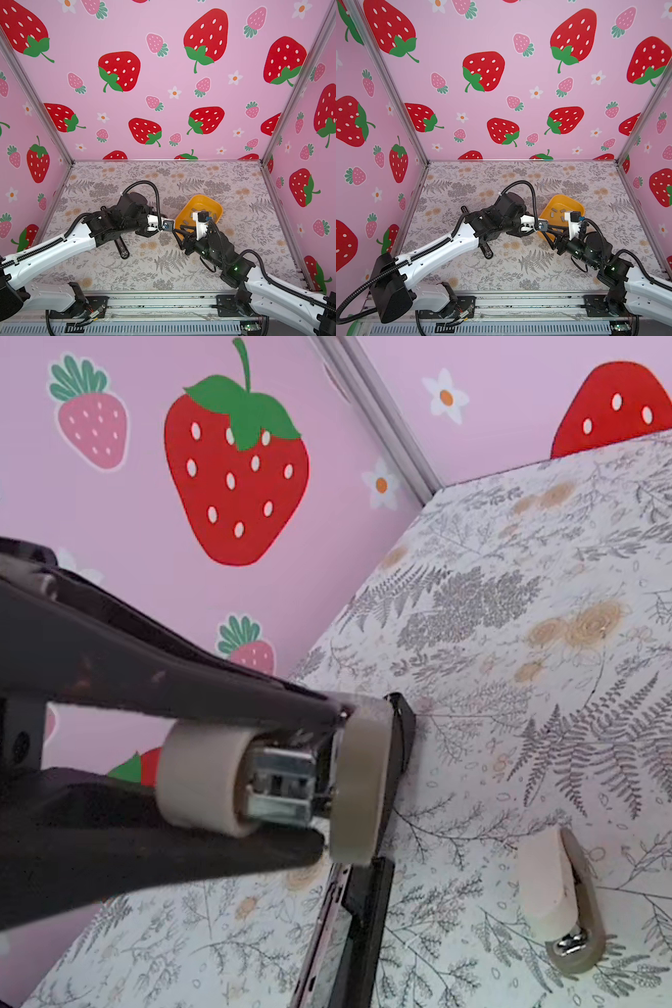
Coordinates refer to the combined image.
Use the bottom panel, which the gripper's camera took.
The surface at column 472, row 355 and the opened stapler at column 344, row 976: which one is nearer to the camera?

the opened stapler at column 344, row 976

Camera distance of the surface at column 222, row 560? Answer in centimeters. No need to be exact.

~80 cm

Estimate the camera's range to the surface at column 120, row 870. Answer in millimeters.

~129 mm

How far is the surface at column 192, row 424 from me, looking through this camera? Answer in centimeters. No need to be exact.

~78 cm

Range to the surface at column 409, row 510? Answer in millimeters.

~932 mm

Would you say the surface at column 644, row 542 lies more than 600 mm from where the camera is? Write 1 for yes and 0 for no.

0

